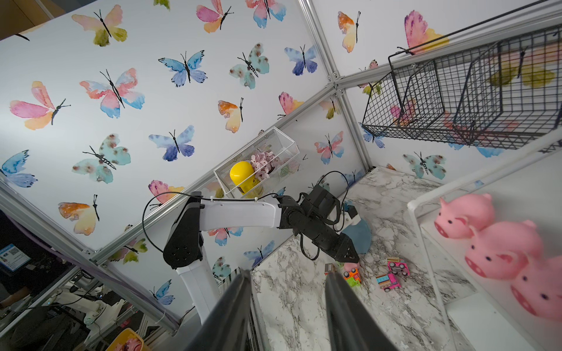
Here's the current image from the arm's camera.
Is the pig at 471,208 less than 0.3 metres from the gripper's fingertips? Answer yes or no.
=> yes
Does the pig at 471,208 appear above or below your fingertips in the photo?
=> above
